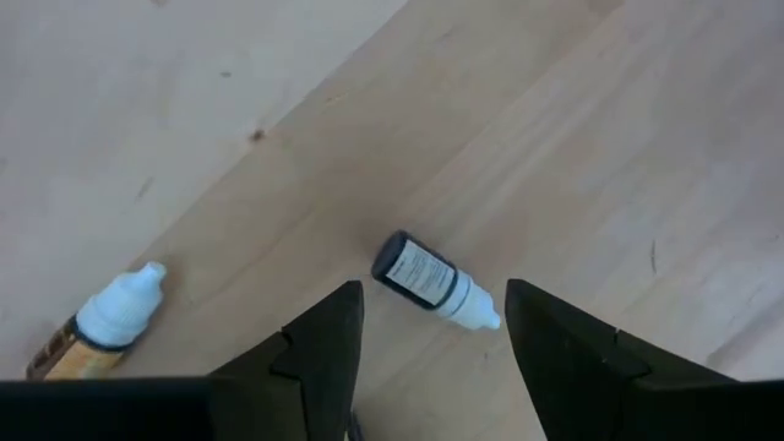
From the camera's view, which side of the small brown-labelled bottle at (412, 270) should I push, right or left, to slide it toward the small white-capped dropper bottle at (82, 350)?

Right.

A point further along the ray from the small white-capped dropper bottle at (82, 350) past the small brown-labelled bottle at (412, 270) lies on which side of the small brown-labelled bottle at (412, 270), left or right?

Right.

